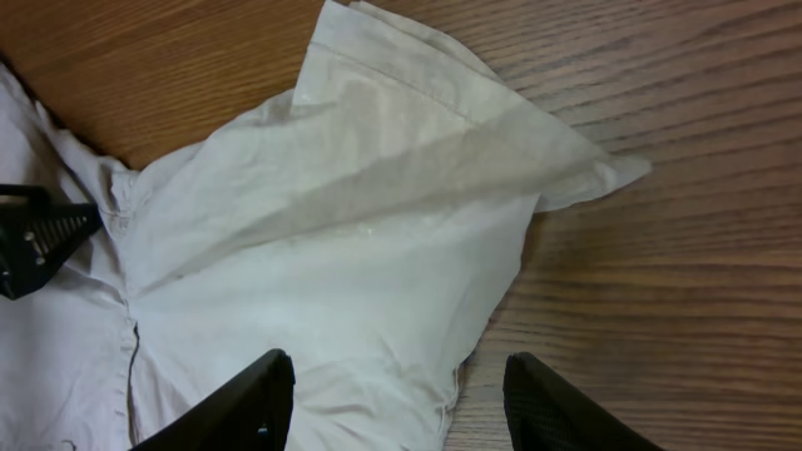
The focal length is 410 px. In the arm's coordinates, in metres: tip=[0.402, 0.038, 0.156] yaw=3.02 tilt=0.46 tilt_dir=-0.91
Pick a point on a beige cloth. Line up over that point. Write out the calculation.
Beige cloth: pixel (313, 237)
Spot straight below the gripper: (485, 255)
Offset right in the picture ~ -0.114 m
Offset up in the picture ~ 0.005 m
Picture right, in the arm's axes = (cos(yaw), sin(yaw)) = (cos(3.02), sin(3.02)) = (-0.993, 0.121)
Picture up, in the arm's axes = (-sin(yaw), cos(yaw)) = (-0.121, -0.993)
Move = offset right * picture right + offset up * picture up = -0.114 * (-0.993, 0.121) + 0.005 * (-0.121, -0.993) = (0.113, -0.019) m
Goal = tip + move = (0.402, 0.038) + (0.113, -0.019) = (0.515, 0.019) m
Length of the move = sqrt(0.113**2 + (-0.019)**2) = 0.115 m
Lined up already (within 0.02 m)? 0.115 >= 0.02, so no
